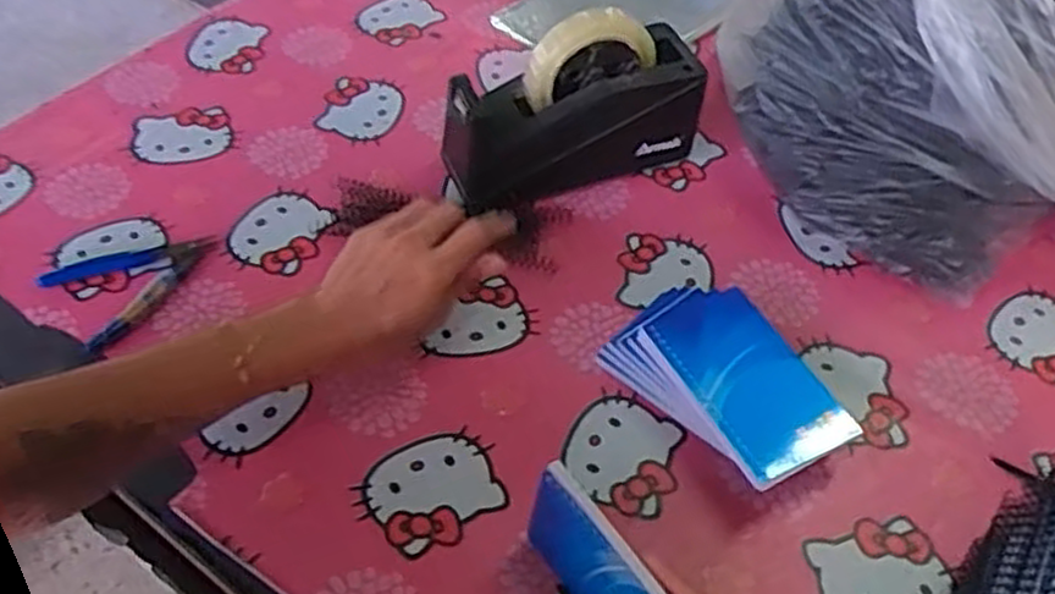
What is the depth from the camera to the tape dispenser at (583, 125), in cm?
70.3
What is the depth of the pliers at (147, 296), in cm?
64.9
